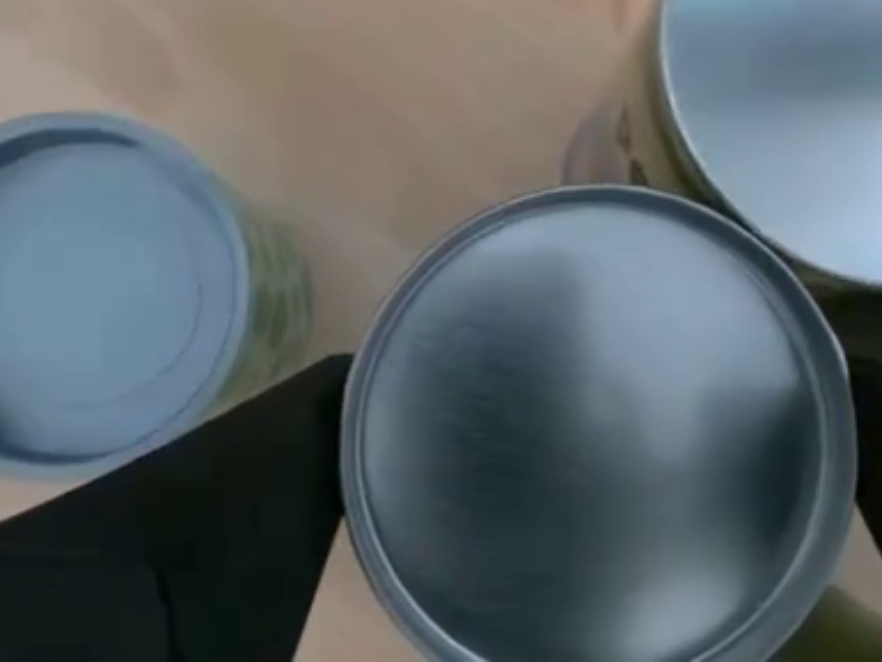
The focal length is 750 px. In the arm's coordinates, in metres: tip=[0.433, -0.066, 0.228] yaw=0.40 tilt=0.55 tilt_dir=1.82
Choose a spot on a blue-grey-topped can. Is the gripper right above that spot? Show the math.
Blue-grey-topped can: at (56, 292)
Where the gripper would land: (603, 381)
Error right in the picture: about -0.095 m
Error up in the picture: about 0.016 m
Picture right, in the arm's axes = (cos(yaw), sin(yaw)) = (cos(0.40), sin(0.40)) = (0.921, 0.389)
Picture up, in the arm's axes = (-sin(yaw), cos(yaw)) = (-0.389, 0.921)
Move = error right * picture right + error up * picture up = -0.095 * (0.921, 0.389) + 0.016 * (-0.389, 0.921) = (-0.094, -0.022) m
New position = tip + move = (0.433, -0.066) + (-0.094, -0.022) = (0.339, -0.088) m
Distance to move = sqrt((-0.094)^2 + (-0.022)^2) = 0.097 m
Lined up (within 0.02 m)? 0.097 >= 0.02, so no
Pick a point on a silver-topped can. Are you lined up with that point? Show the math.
Silver-topped can: at (599, 422)
Where the gripper would land: (603, 381)
Error right in the picture: about -0.004 m
Error up in the picture: about -0.006 m
Picture right, in the arm's axes = (cos(yaw), sin(yaw)) = (cos(0.40), sin(0.40)) = (0.921, 0.389)
Picture up, in the arm's axes = (-sin(yaw), cos(yaw)) = (-0.389, 0.921)
Move = error right * picture right + error up * picture up = -0.004 * (0.921, 0.389) + (-0.006) * (-0.389, 0.921) = (-0.001, -0.007) m
New position = tip + move = (0.433, -0.066) + (-0.001, -0.007) = (0.432, -0.073) m
Distance to move = sqrt((-0.001)^2 + (-0.007)^2) = 0.007 m
Lined up (within 0.02 m)? 0.007 < 0.02, so yes
